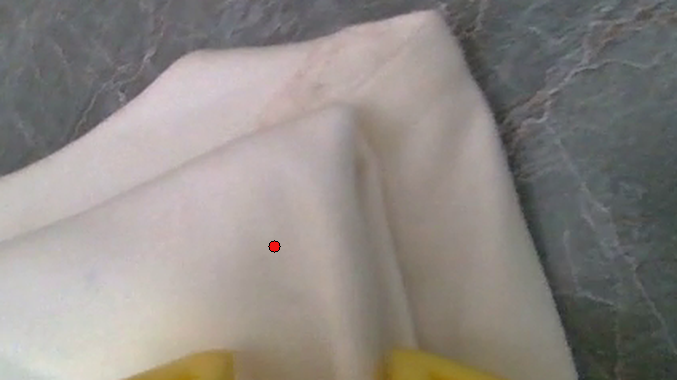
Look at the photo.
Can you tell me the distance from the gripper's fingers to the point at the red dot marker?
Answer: approx. 2.0 cm
